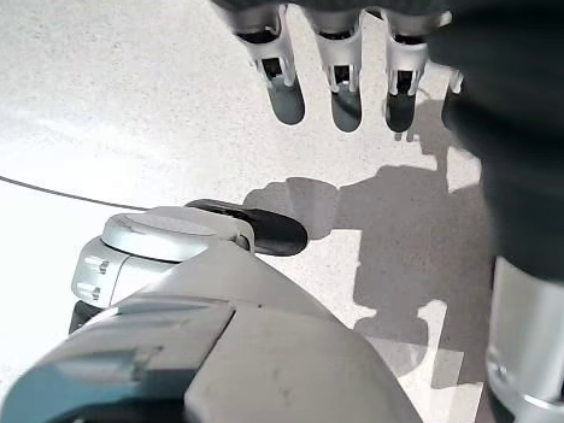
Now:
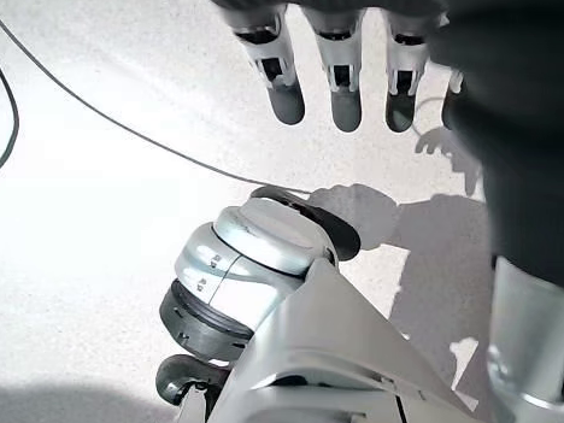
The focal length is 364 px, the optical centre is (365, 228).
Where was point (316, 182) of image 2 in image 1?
[245, 185]
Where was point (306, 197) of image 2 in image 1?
[241, 201]
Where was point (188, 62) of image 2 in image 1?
[77, 95]
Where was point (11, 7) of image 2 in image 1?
out of view
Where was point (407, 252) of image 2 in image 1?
[356, 230]
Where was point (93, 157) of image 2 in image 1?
[3, 216]
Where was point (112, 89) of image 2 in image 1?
[4, 142]
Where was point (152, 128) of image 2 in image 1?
[57, 171]
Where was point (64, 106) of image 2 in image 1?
out of view
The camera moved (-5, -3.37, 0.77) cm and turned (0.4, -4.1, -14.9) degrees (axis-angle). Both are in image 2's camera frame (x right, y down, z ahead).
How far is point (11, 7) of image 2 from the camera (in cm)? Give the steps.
In image 1: out of view, so can't triangulate
Depth ≈ 51.1 cm
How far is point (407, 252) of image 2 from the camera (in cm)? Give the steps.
In image 1: (356, 230)
Lens distortion: small
Corrected for the turn = (356, 230) rotated by (-0.4, 4.1, 14.9) degrees = (381, 234)
Parallax in x = 381 - 407 = -26 px
Pixels from centre = 381 - 365 = 16 px
Depth = (focal length · move right - pixels from centre · move ahead) / parallax = (364 · (-5) - 16 · 0.77) / (-26) = (-1820 - 12.32) / (-26) = -1832.32 / (-26) = 70.5 cm
